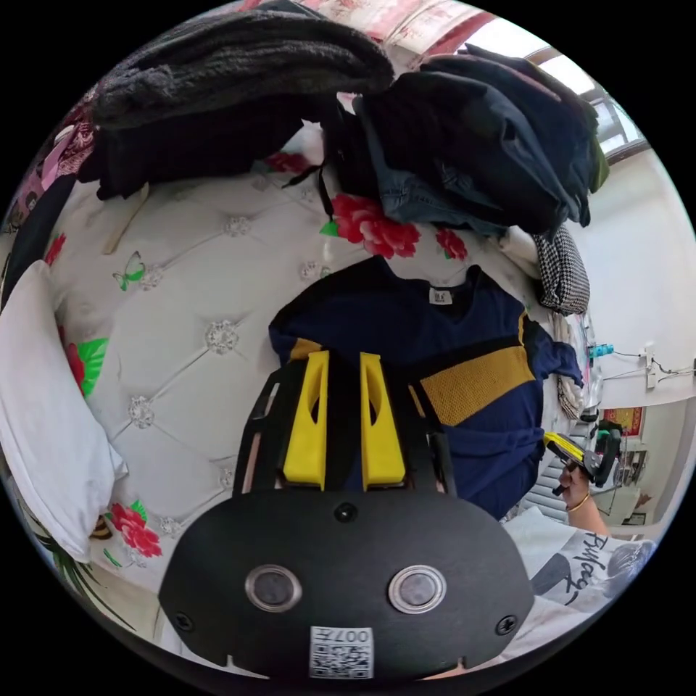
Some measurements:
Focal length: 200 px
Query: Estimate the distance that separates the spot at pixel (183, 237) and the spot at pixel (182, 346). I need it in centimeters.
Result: 12.7 cm.
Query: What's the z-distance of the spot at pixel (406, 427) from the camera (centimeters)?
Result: 7.7 cm.
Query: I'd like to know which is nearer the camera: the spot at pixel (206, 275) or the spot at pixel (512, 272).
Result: The spot at pixel (206, 275).
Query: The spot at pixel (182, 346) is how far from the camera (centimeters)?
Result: 14.9 cm.
